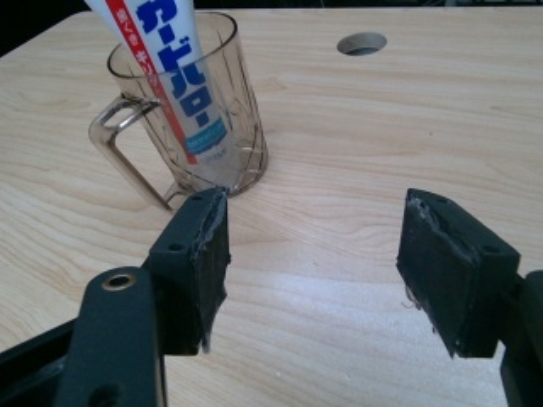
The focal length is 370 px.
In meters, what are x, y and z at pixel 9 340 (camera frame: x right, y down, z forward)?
(-0.155, 0.081, 0.222)

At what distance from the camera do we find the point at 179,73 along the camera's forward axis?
0.619 ft

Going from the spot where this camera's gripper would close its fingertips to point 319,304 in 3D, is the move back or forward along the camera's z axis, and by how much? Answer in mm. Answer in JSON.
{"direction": "forward", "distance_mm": 81}

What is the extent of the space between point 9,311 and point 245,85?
20.4cm

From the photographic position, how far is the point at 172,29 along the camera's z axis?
184 mm

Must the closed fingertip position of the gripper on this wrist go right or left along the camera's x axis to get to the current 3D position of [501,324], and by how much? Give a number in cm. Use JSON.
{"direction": "right", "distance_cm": 3.4}

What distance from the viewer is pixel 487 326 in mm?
74

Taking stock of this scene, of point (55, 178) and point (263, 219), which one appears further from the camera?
point (55, 178)

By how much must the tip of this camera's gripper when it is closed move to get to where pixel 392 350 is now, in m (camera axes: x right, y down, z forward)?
(0.044, 0.060, 0.059)

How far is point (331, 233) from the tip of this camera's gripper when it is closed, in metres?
0.112

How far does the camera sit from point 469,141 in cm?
24.7

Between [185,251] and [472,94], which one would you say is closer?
[185,251]

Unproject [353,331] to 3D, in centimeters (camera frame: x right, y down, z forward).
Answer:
(4.1, 6.3, 18.0)

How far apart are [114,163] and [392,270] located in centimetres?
16.1

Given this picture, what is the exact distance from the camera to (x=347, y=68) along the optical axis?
34.3cm

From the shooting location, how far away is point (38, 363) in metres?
0.066

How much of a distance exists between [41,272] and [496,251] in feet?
0.895

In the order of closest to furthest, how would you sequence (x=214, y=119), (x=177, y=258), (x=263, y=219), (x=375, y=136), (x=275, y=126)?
(x=177, y=258) → (x=214, y=119) → (x=263, y=219) → (x=375, y=136) → (x=275, y=126)

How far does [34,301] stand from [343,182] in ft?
0.700

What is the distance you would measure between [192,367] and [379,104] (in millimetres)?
234

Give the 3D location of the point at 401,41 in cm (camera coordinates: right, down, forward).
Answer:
(12.7, -15.9, 35.5)

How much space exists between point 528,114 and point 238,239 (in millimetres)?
221

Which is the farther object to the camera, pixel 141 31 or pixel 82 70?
pixel 82 70

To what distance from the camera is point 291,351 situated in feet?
0.591

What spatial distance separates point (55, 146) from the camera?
0.361 m

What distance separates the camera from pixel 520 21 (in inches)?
13.23

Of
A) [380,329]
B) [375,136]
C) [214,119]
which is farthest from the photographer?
[375,136]
